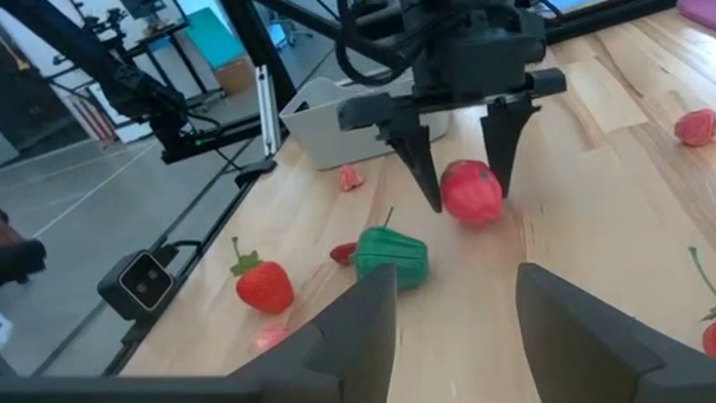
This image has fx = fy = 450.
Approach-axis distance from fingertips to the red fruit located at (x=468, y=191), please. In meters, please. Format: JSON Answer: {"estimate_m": 0.227}
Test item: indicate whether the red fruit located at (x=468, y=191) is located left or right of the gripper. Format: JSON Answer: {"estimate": "right"}
